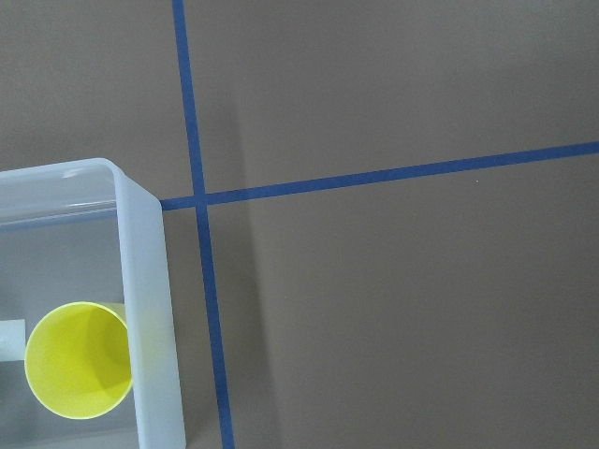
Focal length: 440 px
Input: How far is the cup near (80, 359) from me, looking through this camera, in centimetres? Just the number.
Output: 34.1
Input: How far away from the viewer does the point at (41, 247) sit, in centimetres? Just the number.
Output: 38.2
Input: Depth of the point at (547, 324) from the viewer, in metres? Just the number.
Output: 0.367
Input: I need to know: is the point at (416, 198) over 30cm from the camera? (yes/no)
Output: Yes.
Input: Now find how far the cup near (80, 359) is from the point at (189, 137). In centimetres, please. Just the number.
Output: 20.4
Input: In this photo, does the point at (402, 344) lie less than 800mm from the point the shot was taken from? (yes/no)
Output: Yes.
